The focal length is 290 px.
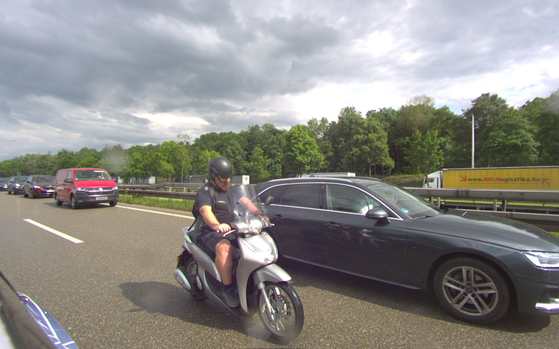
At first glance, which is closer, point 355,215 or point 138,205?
point 355,215

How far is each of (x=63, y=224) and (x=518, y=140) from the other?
171 feet

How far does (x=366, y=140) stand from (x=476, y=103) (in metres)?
18.7

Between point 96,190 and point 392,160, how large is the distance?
55373 millimetres

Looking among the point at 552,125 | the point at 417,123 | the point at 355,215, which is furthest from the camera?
the point at 417,123

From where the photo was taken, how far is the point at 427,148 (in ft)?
101

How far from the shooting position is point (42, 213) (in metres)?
12.4

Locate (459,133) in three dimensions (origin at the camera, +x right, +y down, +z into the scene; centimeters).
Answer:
(3179, -681, 5019)

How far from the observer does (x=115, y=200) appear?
14.6m

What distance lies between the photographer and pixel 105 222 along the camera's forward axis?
9.76 meters

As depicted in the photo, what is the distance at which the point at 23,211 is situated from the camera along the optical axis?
44.0 feet

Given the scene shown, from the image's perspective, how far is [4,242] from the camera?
6.76 metres

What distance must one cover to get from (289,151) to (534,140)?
35.0m

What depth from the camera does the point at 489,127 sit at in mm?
46547

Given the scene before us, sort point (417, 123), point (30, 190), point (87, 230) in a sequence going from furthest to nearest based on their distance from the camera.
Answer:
point (417, 123), point (30, 190), point (87, 230)

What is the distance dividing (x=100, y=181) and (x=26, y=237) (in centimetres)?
735

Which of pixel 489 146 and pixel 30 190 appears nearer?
pixel 30 190

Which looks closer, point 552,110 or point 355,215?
point 355,215

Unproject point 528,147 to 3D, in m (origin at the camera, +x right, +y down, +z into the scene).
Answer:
(35.38, -3.60, 40.60)

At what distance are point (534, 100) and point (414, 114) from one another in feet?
82.3

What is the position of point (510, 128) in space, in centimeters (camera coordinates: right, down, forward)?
(3521, -647, 4351)

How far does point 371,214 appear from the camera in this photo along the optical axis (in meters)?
4.87

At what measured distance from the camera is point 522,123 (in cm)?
4206
